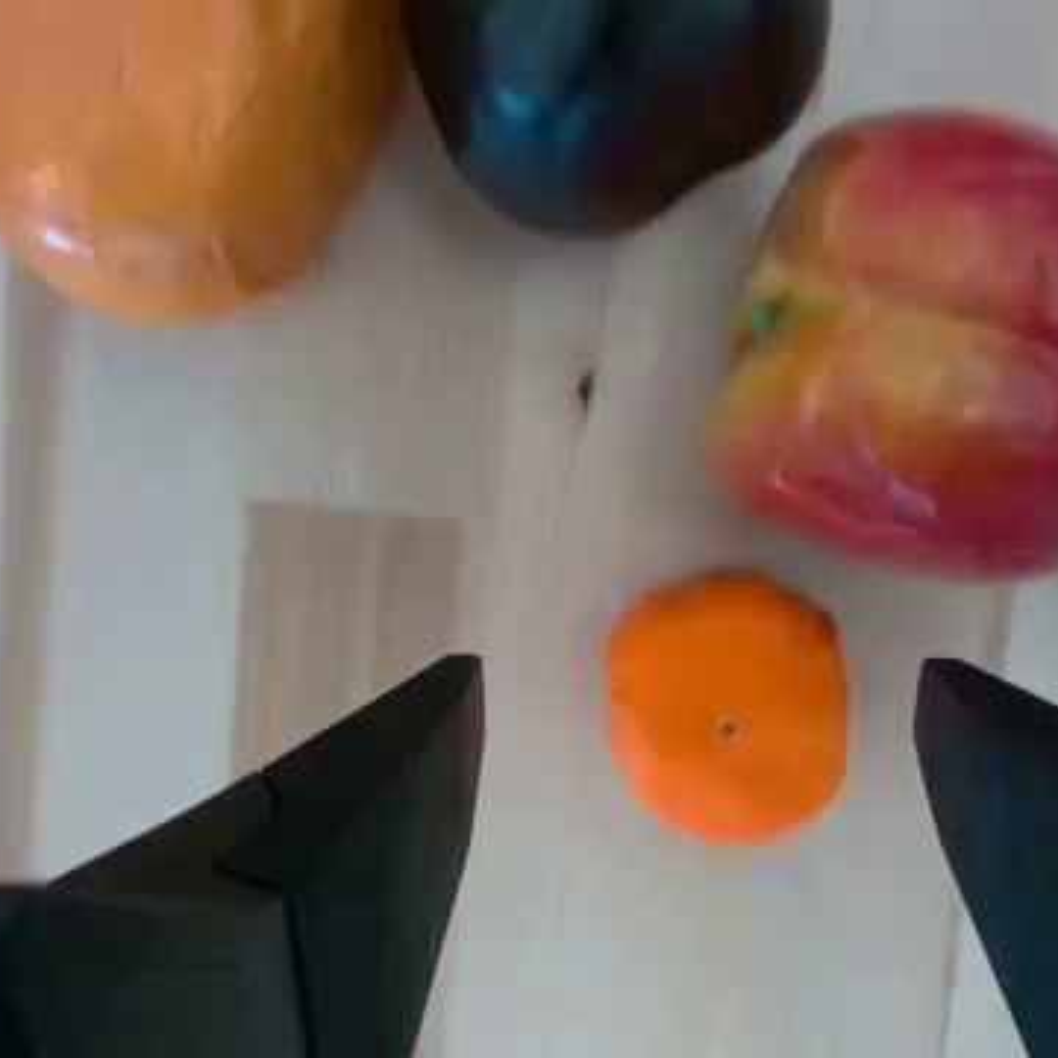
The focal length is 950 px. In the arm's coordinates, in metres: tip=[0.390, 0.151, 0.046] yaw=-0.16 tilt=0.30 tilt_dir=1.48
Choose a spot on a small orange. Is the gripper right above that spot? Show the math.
Small orange: at (724, 671)
Spot straight below the gripper: (692, 642)
Offset right in the picture ≈ 0.005 m
Offset up in the picture ≈ -0.004 m
Picture right, in the arm's axes = (cos(yaw), sin(yaw)) = (cos(-0.16), sin(-0.16)) = (0.987, -0.159)
Picture up, in the arm's axes = (-sin(yaw), cos(yaw)) = (0.159, 0.987)
Move = offset right × picture right + offset up × picture up = 0.005 × (0.987, -0.159) + (-0.004) × (0.159, 0.987) = (0.004, -0.005) m
Target = tip + move = (0.390, 0.151) + (0.004, -0.005) = (0.394, 0.146) m
Length of the move = √(0.004² + (-0.005)²) = 0.006 m
Lined up (within 0.02 m)? 0.006 < 0.02, so yes
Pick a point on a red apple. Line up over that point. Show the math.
Red apple: at (968, 310)
Spot straight below the gripper: (692, 642)
Offset right in the picture ≈ 0.030 m
Offset up in the picture ≈ 0.044 m
Picture right, in the arm's axes = (cos(yaw), sin(yaw)) = (cos(-0.16), sin(-0.16)) = (0.987, -0.159)
Picture up, in the arm's axes = (-sin(yaw), cos(yaw)) = (0.159, 0.987)
Move = offset right × picture right + offset up × picture up = 0.030 × (0.987, -0.159) + 0.044 × (0.159, 0.987) = (0.037, 0.039) m
Target = tip + move = (0.390, 0.151) + (0.037, 0.039) = (0.427, 0.190) m
Length of the move = √(0.037² + 0.039²) = 0.054 m
Lined up before the move (within 0.02 m)? 0.054 ≥ 0.02, so no
